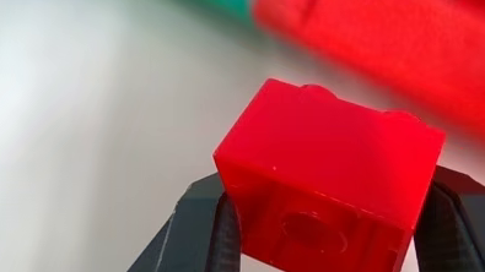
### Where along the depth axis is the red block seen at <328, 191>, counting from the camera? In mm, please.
76 millimetres

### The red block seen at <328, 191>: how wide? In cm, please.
3.4 centimetres

